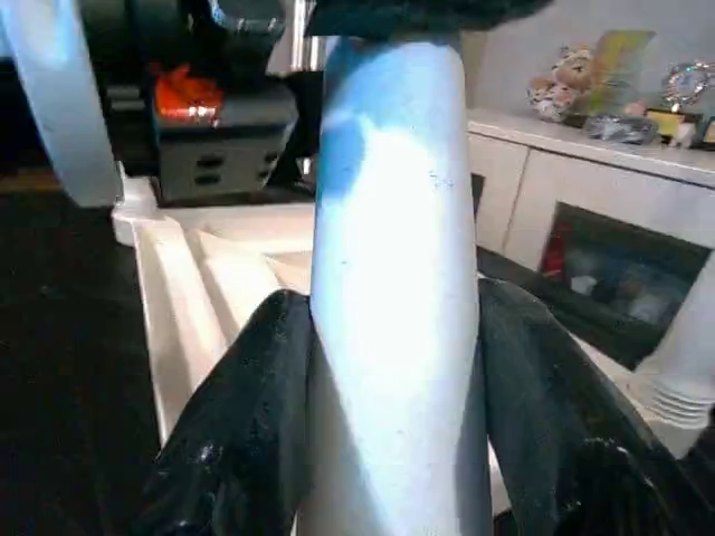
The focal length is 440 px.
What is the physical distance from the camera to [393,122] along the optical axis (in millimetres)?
98

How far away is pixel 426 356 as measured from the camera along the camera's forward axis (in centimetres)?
8.5

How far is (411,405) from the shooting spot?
8.2cm

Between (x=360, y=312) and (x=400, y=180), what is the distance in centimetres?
3.0

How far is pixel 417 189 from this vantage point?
0.312 feet

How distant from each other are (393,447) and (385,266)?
34 millimetres

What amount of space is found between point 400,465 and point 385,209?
50mm

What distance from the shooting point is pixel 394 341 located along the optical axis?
3.34 inches

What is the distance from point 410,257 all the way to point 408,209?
0.011 m

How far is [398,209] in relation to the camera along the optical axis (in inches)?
3.69

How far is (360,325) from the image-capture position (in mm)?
87

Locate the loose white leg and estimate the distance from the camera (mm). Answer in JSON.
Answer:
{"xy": [391, 302], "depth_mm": 87}

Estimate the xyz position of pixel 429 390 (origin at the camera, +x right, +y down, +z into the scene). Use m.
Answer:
(0.014, 0.022, 0.083)

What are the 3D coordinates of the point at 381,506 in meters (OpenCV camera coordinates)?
(0.004, 0.042, 0.079)

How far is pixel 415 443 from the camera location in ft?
0.267
